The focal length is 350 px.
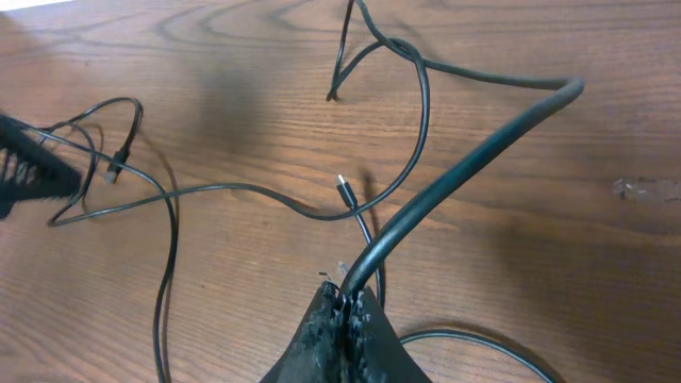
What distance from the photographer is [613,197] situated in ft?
0.756

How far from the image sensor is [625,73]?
263 millimetres

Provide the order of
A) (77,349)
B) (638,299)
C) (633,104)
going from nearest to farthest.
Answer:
(638,299)
(633,104)
(77,349)

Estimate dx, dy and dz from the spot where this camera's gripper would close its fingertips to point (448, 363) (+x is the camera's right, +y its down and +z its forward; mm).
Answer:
(71, 76, 125)

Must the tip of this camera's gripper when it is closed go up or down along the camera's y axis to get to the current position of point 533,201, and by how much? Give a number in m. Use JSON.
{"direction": "up", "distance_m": 0.027}

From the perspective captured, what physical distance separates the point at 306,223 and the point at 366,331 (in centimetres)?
22.2

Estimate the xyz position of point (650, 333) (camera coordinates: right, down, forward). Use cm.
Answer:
(18.0, 8.2, 19.7)

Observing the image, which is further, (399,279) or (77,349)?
(77,349)

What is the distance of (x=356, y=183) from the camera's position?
294 mm

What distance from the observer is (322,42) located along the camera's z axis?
379mm

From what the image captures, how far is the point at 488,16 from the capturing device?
0.325 metres

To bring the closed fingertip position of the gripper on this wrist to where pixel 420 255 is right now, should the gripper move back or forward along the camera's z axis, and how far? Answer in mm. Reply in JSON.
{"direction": "forward", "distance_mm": 158}

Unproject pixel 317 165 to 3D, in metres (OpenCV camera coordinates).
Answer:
(-0.018, -0.022, 0.313)

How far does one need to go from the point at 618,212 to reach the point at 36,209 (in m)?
0.574

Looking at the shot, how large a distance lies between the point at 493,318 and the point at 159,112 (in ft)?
1.347

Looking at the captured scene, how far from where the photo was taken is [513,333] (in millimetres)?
216

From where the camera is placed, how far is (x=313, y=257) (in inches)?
10.93

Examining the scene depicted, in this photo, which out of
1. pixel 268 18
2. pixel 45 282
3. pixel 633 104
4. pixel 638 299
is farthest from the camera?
pixel 268 18

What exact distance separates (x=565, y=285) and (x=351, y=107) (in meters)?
0.222

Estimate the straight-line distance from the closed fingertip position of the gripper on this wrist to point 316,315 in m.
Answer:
0.016

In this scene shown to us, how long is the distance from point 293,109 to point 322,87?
0.037 metres

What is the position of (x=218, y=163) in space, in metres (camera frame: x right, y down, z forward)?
(-0.121, -0.027, 0.351)

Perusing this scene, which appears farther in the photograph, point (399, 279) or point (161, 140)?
point (161, 140)

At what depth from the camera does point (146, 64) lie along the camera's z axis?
467 millimetres

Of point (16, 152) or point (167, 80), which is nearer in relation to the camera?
point (16, 152)

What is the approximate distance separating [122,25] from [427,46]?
0.481 metres

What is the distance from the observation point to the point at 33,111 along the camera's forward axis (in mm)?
503
